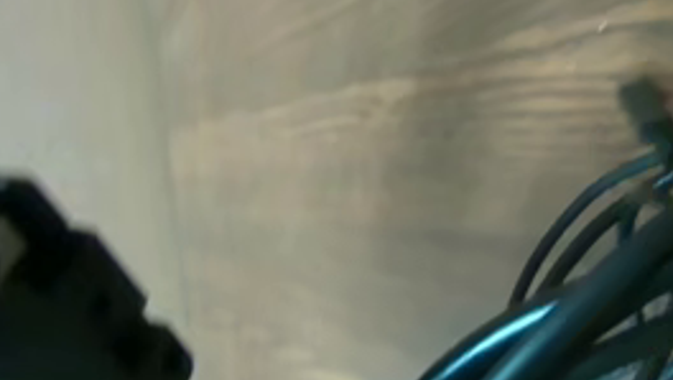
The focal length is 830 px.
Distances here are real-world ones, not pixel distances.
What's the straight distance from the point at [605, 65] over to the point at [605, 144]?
0.025 m
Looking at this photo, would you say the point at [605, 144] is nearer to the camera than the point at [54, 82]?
Yes
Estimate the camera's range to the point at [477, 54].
0.317 m
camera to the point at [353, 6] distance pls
0.422 m
